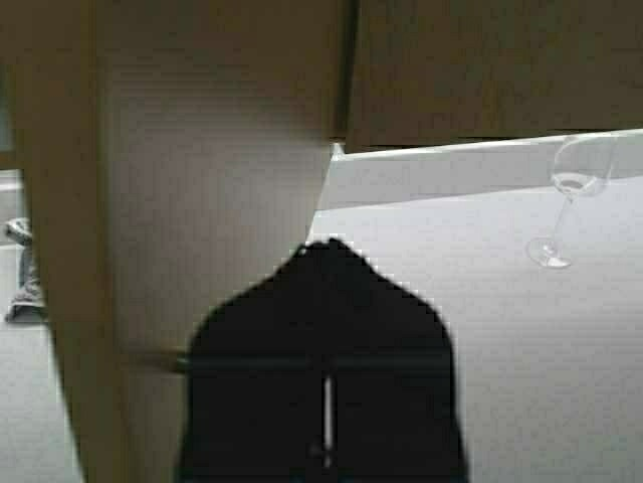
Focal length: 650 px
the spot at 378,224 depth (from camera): 97.6 centimetres
